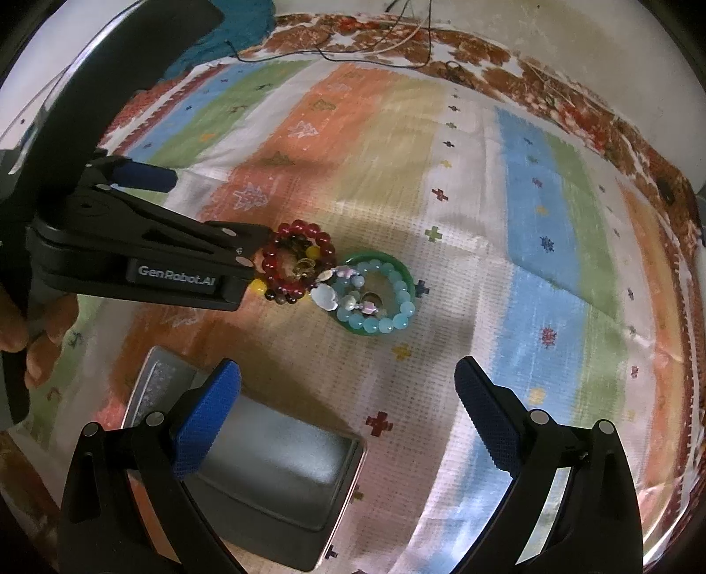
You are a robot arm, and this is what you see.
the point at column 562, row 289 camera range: 23 cm
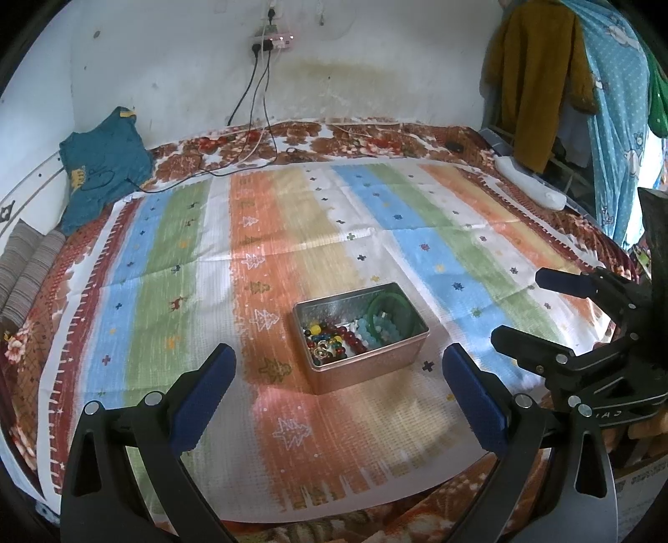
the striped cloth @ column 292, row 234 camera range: 50 cm
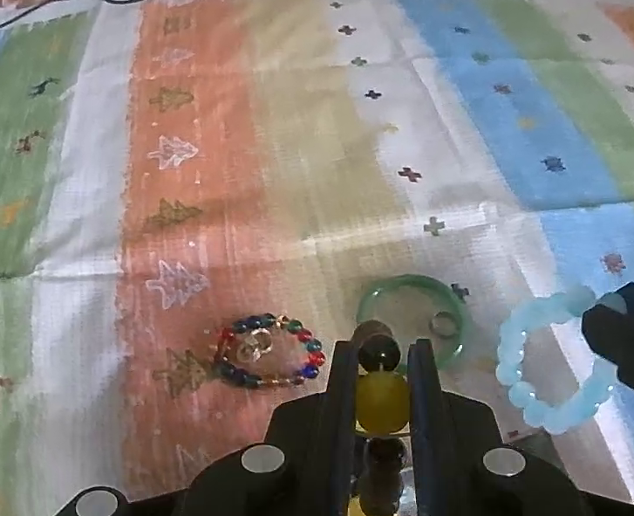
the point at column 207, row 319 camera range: 35 cm
